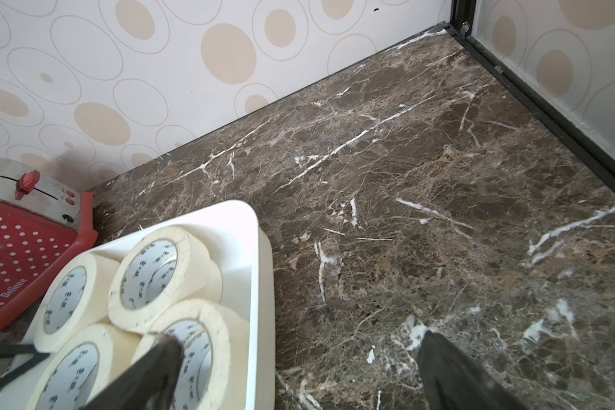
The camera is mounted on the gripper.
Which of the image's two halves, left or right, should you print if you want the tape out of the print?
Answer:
right
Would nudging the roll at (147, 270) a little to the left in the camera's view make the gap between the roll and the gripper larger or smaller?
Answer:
larger
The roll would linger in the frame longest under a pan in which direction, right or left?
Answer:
left
